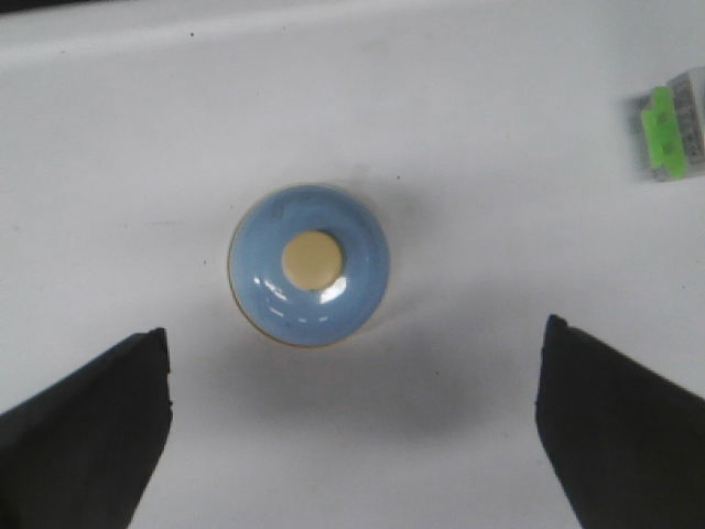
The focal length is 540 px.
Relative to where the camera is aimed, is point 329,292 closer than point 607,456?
No

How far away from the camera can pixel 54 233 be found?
0.713 ft

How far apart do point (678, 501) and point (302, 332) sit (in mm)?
140

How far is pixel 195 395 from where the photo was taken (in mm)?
217

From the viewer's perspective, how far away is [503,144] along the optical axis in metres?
0.237

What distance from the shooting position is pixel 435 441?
225mm

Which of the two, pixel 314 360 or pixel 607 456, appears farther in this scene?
pixel 314 360

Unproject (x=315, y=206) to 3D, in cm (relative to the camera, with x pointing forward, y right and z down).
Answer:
(19.3, -1.4, -1.2)

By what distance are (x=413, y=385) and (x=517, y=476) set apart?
0.188 ft

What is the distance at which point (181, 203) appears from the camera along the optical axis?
223 mm

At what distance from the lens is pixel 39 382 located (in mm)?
212

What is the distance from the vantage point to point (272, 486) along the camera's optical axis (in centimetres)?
21.7

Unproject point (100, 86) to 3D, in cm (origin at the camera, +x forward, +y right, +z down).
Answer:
(22.4, -10.4, -6.3)

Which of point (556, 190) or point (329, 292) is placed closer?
point (329, 292)

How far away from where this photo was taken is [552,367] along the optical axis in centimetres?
9.8

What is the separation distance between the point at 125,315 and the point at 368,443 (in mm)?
111

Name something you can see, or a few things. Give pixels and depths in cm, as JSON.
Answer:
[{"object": "bell", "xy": [310, 265], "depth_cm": 18.6}]

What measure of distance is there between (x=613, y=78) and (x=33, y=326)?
26.5 cm
